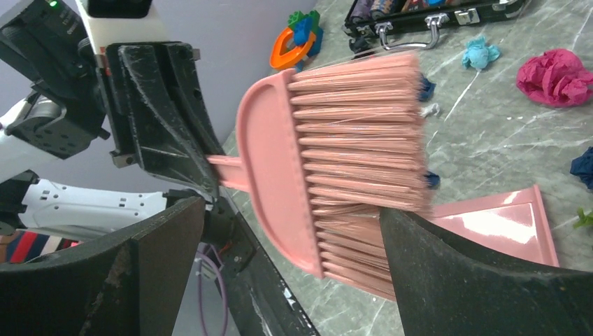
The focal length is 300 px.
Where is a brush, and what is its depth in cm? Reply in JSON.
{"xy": [328, 164], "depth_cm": 14.9}
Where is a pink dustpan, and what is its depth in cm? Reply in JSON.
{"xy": [501, 220], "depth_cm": 31.7}
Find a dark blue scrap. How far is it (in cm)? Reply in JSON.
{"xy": [426, 90], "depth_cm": 43.5}
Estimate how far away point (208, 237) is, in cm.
57.6
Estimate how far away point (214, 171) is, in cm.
22.6
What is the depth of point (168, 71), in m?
0.23
